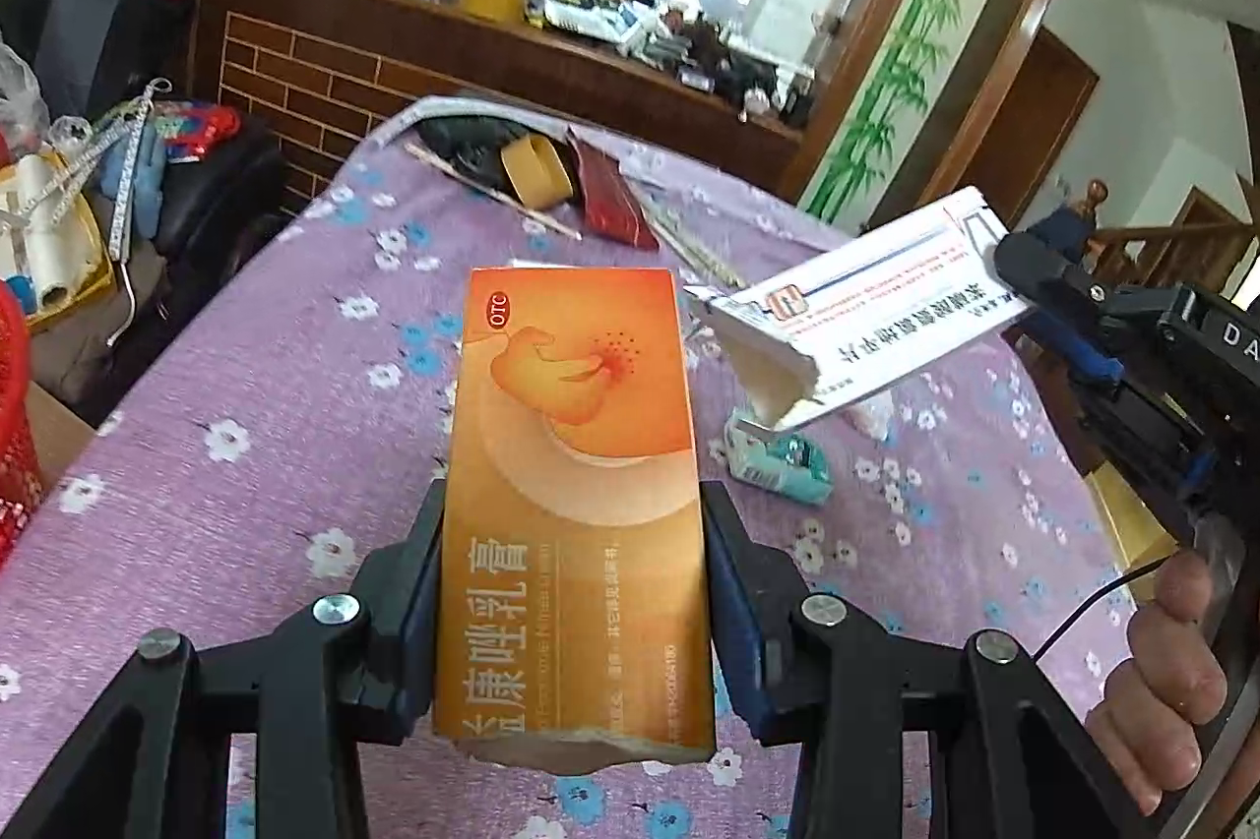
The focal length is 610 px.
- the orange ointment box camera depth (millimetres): 102
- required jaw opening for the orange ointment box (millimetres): 44
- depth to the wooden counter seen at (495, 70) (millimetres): 874
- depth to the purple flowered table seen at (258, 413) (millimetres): 284
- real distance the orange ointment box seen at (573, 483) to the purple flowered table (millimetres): 245
